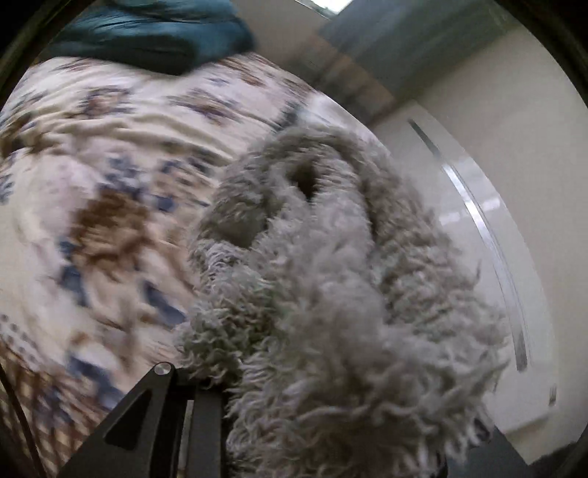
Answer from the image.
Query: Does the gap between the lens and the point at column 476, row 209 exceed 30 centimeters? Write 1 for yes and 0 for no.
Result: 1
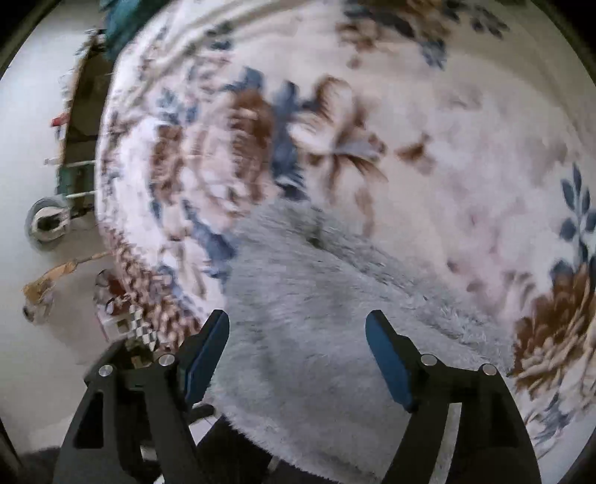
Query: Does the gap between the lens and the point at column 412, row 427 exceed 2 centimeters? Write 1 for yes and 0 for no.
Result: 1
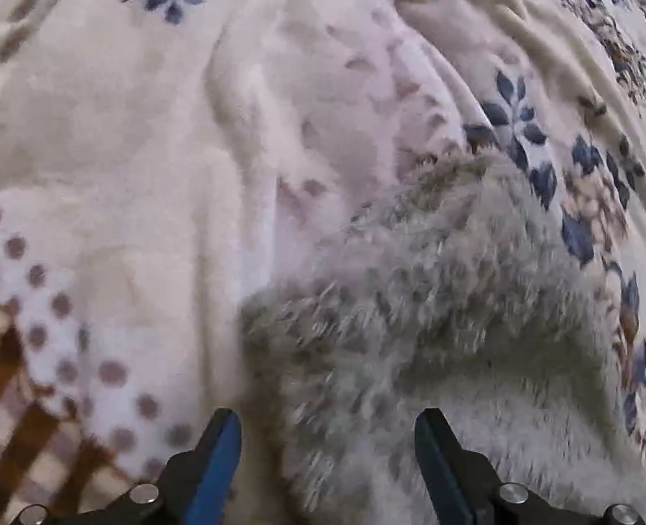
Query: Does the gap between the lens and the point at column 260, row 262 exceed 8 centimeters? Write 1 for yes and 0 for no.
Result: 1
